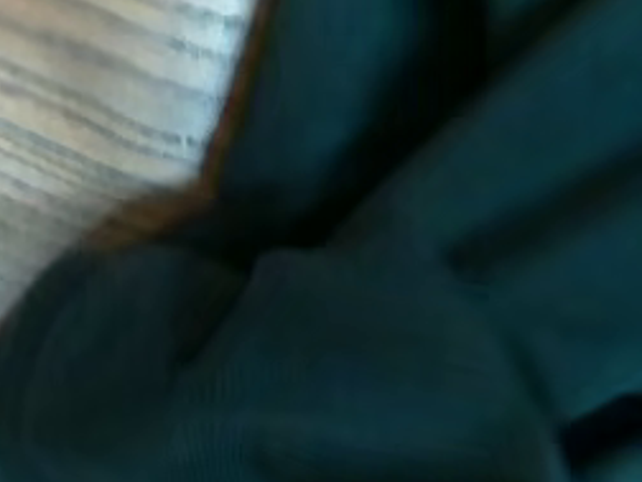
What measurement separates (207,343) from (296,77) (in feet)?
0.192

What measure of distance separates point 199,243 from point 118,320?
0.078 ft

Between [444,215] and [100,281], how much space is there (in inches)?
2.89

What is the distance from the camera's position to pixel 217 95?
173 millimetres

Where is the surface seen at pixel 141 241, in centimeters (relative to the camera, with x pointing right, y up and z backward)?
(-3.8, 0.0, -17.3)

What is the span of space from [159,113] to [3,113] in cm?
3.3

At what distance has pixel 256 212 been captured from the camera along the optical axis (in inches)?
6.97

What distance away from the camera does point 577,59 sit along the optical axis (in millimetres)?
181

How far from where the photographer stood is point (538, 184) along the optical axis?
18.4cm

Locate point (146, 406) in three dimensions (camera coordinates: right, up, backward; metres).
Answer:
(-0.037, -0.035, -0.170)

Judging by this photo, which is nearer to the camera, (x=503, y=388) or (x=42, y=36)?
(x=42, y=36)

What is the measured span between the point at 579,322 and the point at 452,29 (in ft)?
0.224

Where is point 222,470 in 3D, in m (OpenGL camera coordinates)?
(-0.021, -0.049, -0.174)

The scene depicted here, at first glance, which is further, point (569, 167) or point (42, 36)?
point (569, 167)

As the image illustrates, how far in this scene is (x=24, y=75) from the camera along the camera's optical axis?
0.539 feet

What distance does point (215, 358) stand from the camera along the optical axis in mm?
173

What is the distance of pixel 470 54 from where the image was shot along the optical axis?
0.607ft

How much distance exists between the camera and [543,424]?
191 mm

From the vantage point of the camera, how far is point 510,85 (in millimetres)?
180

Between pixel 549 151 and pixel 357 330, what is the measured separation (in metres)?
0.054
